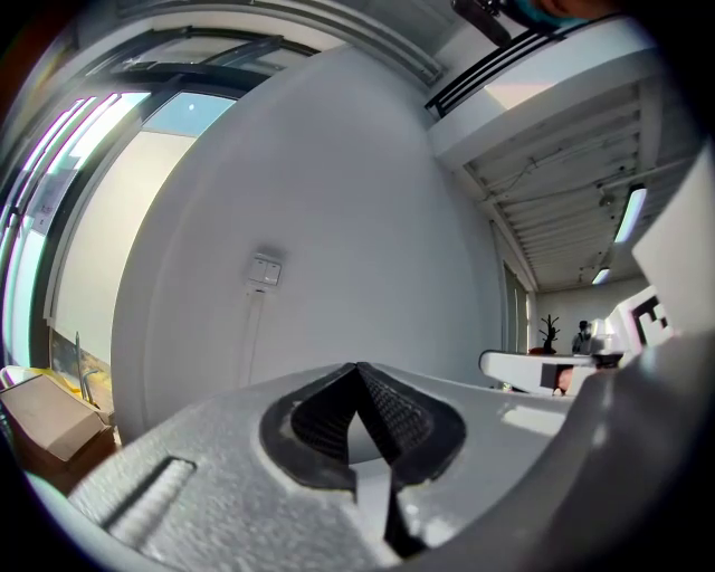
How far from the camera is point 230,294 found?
1.162 ft

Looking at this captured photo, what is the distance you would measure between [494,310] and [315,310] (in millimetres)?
1470

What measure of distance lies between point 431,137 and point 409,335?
58.46 inches

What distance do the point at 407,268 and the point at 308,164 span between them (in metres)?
0.534

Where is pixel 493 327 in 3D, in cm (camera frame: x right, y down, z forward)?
(111.3, 36.3, 113.0)

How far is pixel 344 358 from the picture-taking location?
1.568ft

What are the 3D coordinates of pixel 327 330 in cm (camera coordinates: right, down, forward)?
(-8.2, 13.3, 46.6)

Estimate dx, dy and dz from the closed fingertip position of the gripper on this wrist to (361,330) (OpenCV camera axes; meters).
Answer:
(0.007, 0.094, 0.409)

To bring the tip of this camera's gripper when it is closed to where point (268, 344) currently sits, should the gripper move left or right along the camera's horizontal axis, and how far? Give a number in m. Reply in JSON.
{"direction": "left", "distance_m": 0.230}

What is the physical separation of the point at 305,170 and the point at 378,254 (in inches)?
15.19

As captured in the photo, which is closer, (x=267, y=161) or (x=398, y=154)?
(x=267, y=161)

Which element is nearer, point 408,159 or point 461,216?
point 408,159

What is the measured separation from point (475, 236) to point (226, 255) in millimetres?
1504

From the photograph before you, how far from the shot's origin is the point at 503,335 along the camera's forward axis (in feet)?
4.154

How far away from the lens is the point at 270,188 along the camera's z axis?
43.0cm

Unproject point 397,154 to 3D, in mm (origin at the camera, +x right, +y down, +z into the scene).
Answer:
(218, -696, 765)

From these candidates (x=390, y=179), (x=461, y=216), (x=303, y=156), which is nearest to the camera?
(x=303, y=156)

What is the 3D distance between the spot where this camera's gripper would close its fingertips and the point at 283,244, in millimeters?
420

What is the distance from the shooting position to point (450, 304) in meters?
0.797

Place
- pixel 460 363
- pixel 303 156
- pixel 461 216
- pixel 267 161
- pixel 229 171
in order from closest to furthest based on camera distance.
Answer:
pixel 229 171 → pixel 267 161 → pixel 303 156 → pixel 460 363 → pixel 461 216

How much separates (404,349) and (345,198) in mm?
594

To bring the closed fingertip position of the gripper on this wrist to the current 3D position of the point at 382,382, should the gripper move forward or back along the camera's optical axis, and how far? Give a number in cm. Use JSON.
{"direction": "back", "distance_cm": 3.1}

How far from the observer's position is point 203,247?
0.328 m

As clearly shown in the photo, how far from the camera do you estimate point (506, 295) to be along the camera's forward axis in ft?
4.475

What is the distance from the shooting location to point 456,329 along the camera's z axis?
80.0 centimetres

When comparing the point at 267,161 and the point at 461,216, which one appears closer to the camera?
the point at 267,161

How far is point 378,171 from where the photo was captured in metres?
0.664
